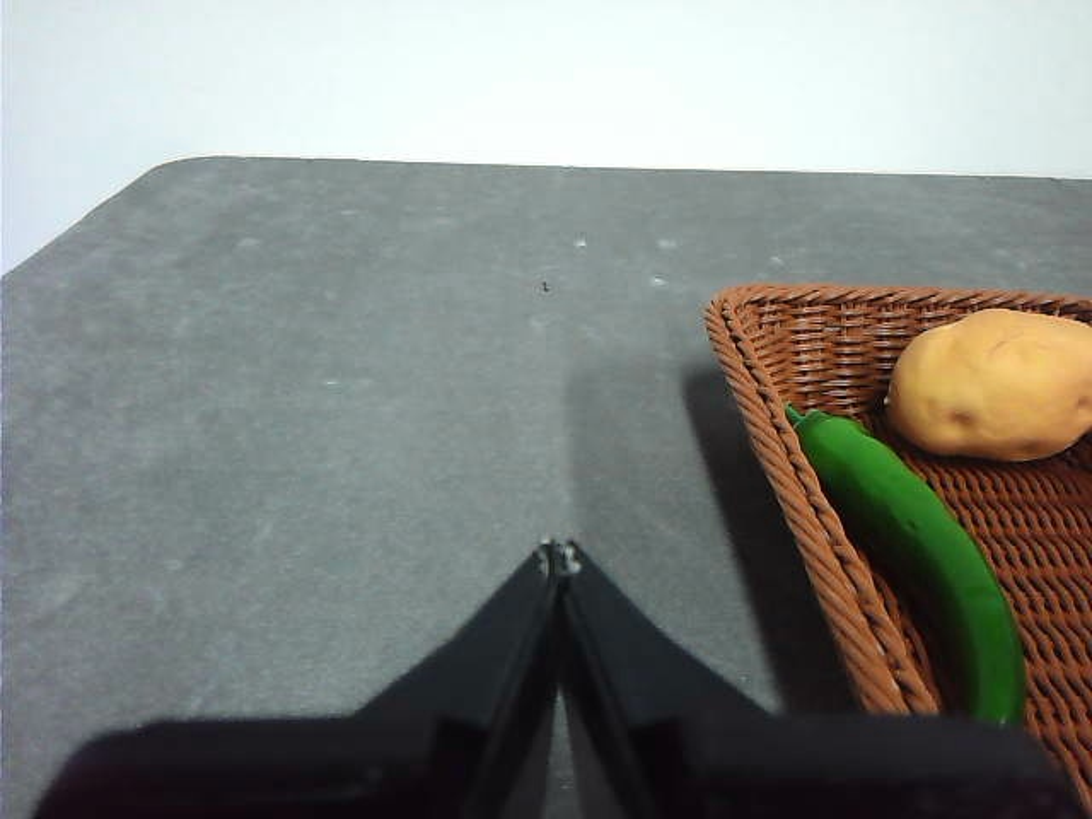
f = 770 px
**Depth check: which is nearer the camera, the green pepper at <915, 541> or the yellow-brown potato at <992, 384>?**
green pepper

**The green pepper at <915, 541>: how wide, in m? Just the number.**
0.030

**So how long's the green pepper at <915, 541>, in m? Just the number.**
0.124

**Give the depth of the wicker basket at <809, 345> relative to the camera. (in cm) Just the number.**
37.3

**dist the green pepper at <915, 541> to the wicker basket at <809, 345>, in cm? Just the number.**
13.5

